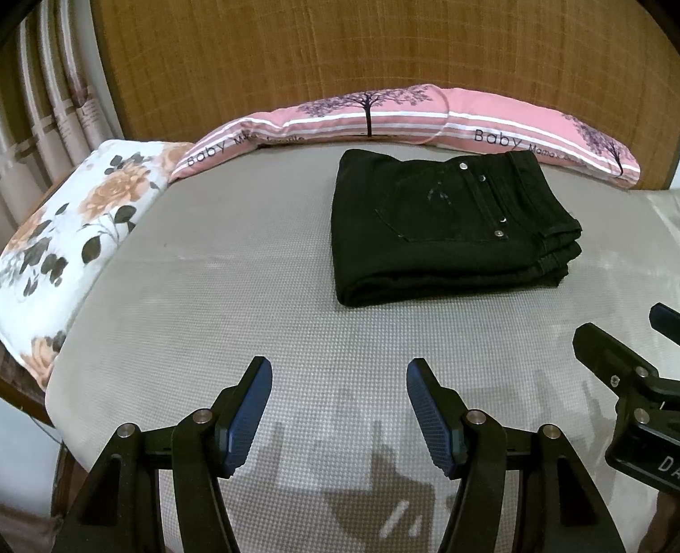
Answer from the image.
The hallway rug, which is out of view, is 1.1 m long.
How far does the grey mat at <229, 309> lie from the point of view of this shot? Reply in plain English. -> Roughly 262 millimeters from the viewpoint.
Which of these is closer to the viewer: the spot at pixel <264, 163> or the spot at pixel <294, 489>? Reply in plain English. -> The spot at pixel <294, 489> is closer.
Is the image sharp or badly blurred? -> Fairly sharp
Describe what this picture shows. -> A folded dark garment lies on a grey woven surface, with a long pink pillow behind it, a floral pillow to the left, and black gripper parts in the foreground.
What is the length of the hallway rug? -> The hallway rug is 1.1 m long.
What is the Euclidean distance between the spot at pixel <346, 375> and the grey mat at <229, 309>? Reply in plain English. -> 136 millimeters
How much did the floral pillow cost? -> I can't tell its price from a photo.
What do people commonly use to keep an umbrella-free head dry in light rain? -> A hood or a hat
